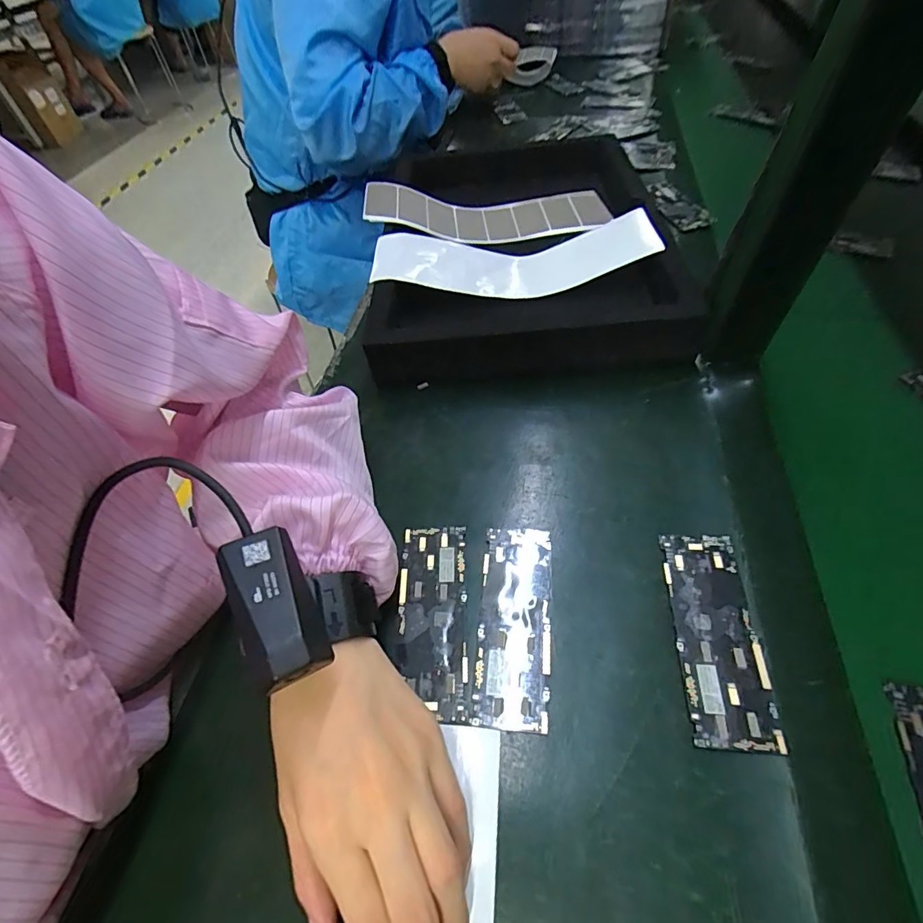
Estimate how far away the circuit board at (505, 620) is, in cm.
29.4
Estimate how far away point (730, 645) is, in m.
0.274
